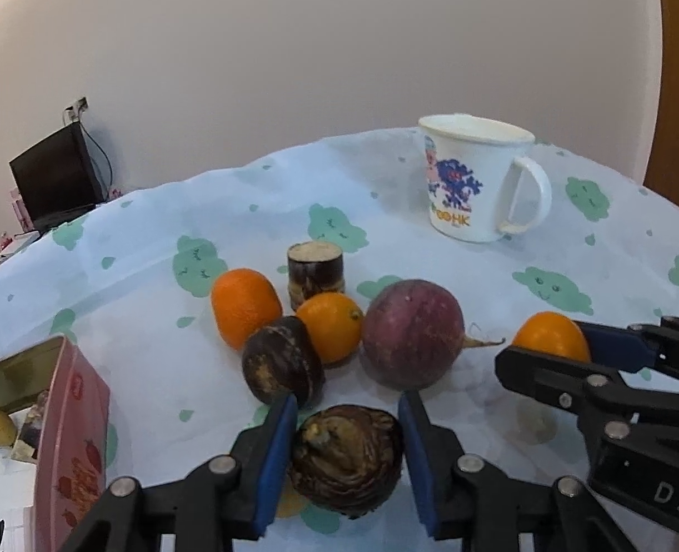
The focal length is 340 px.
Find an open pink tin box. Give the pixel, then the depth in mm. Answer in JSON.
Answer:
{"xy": [79, 418], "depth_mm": 127}

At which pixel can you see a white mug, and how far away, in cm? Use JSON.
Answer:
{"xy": [474, 184], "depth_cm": 24.1}

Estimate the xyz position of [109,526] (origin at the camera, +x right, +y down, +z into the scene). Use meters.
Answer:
(-0.052, 0.053, 0.046)

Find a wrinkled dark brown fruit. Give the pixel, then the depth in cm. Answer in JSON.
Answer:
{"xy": [346, 462], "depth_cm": 9.2}

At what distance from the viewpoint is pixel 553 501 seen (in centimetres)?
5.4

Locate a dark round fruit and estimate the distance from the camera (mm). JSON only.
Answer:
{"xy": [282, 368], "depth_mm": 143}

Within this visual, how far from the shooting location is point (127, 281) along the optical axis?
25.0 cm

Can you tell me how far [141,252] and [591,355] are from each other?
324mm

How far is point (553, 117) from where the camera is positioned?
3.144 ft

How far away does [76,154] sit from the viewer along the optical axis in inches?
45.98

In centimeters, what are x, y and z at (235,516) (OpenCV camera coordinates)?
(-2.4, 5.3, 6.0)

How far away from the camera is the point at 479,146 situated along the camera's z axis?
220 millimetres

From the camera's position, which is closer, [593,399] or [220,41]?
[593,399]

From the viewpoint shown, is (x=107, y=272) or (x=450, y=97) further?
(x=450, y=97)

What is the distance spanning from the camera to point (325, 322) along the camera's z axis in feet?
0.534

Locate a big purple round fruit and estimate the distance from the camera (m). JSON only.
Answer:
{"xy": [413, 334], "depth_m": 0.140}

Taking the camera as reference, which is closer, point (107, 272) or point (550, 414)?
point (550, 414)

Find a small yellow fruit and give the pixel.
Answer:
(1, 426)

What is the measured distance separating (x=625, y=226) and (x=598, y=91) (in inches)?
43.57

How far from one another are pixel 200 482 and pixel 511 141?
0.264 metres

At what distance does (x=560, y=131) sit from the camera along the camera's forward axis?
98.2 cm

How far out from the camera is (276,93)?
110.2cm

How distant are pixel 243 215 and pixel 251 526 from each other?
0.861ft
